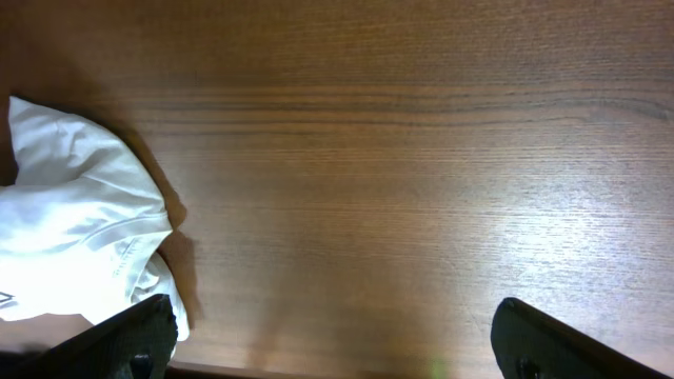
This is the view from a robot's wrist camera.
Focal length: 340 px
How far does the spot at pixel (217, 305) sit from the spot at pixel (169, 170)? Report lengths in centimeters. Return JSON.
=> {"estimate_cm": 16.2}
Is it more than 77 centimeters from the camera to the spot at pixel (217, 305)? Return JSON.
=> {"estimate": false}
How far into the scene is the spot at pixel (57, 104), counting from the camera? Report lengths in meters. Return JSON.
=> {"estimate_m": 0.298}
